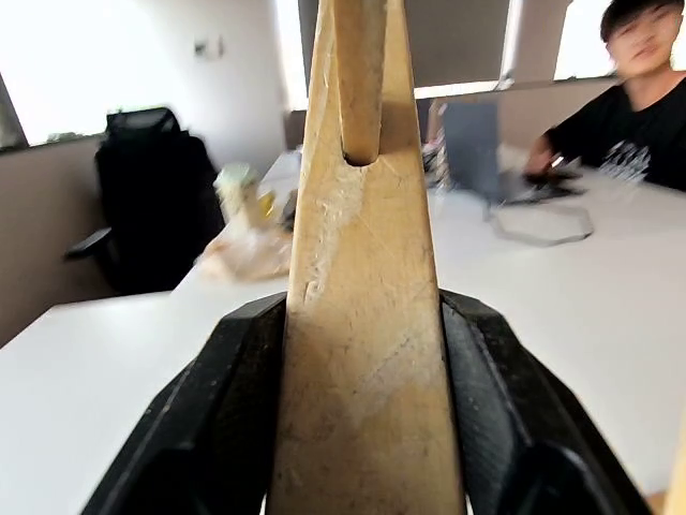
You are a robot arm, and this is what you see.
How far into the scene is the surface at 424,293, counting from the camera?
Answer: 3.1in
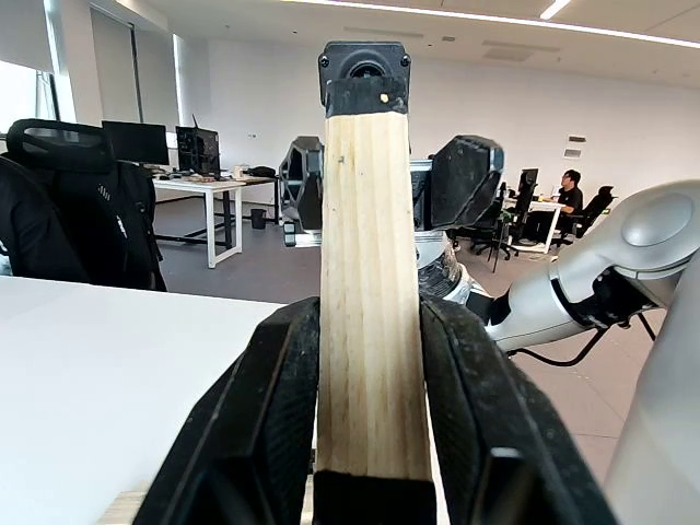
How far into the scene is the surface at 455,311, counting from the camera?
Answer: 3.4in
